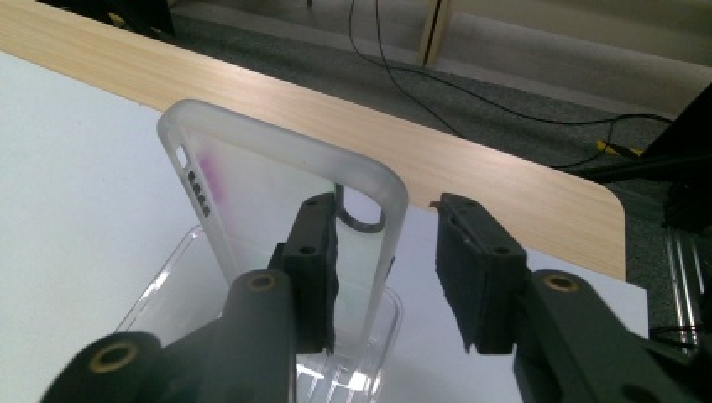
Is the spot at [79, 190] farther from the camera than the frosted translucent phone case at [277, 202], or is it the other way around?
spot at [79, 190]
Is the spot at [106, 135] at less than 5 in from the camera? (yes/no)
No
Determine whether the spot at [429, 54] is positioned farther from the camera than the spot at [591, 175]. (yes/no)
Yes
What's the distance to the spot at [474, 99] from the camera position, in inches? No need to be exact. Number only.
55
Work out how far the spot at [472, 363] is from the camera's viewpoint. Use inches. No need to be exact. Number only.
8
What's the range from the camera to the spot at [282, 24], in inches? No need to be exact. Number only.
64
